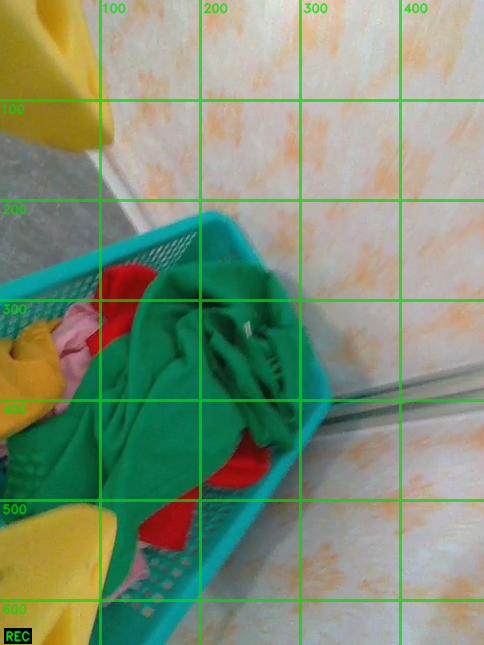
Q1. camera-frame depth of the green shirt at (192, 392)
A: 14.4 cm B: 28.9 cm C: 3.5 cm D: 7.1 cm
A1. B

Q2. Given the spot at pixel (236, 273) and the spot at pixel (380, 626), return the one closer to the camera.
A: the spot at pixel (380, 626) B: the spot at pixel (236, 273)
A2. A

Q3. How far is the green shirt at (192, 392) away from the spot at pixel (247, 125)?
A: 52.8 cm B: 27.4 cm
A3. B

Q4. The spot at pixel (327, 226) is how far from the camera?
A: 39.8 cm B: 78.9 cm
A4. A

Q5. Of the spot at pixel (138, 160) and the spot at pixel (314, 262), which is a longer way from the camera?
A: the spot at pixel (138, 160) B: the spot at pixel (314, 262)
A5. A

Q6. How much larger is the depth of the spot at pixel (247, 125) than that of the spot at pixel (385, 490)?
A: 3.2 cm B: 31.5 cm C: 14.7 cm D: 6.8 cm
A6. D

